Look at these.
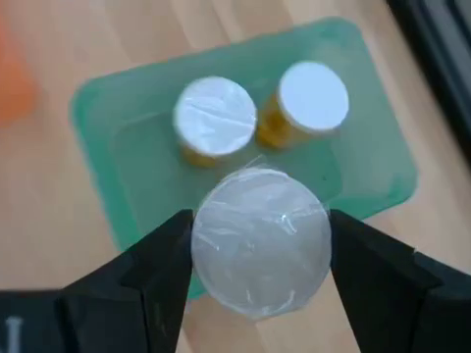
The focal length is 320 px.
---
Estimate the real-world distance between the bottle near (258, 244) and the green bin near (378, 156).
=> 21.6 centimeters
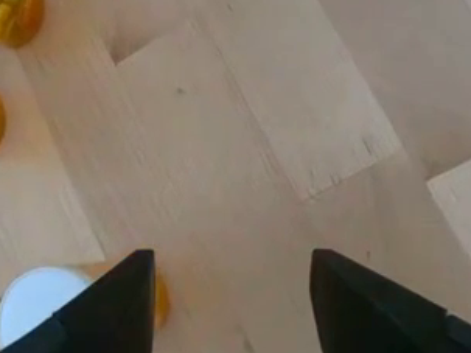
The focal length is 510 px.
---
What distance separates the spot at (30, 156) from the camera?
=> 25.0 centimeters
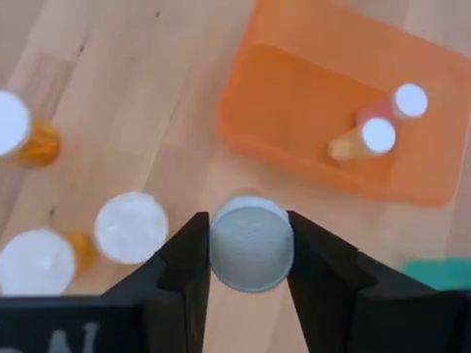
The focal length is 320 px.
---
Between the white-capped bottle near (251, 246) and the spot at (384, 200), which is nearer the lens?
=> The white-capped bottle near (251, 246)
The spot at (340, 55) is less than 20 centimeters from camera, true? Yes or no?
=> No
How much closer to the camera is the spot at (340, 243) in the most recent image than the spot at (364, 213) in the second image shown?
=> 12.9 centimeters
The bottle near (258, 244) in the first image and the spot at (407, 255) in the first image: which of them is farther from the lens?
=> The bottle near (258, 244) in the first image
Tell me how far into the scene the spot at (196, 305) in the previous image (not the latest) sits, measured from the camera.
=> 22.5 centimeters
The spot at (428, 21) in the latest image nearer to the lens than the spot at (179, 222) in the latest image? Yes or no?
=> No
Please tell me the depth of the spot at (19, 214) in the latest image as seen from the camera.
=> 24.3 centimeters
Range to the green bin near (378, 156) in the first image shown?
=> 27.5 centimeters
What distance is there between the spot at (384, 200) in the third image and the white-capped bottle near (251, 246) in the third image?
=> 25.1 centimeters
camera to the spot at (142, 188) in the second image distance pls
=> 23.4 centimeters
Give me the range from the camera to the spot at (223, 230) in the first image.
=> 9.5 centimeters
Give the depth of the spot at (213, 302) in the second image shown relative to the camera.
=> 22.3 centimeters
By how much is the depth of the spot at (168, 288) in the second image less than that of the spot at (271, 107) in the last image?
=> 6.8 centimeters
